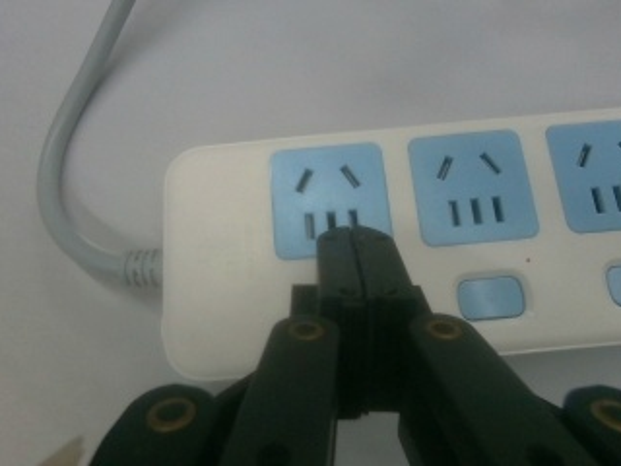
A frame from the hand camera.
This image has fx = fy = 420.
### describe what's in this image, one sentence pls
A black robot gripper is positioned over a white power strip with blue sockets and blue buttons, lying on a pale surface with its grey cord curving off to the left.

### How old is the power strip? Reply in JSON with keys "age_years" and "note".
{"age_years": null, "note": "can't tell the age from a photo"}

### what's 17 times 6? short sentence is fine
17 times 6 is 102.

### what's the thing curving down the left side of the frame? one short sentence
It's a grey power cord.

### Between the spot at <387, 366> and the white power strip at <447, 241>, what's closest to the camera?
the spot at <387, 366>

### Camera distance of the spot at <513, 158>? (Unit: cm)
12.6 centimetres

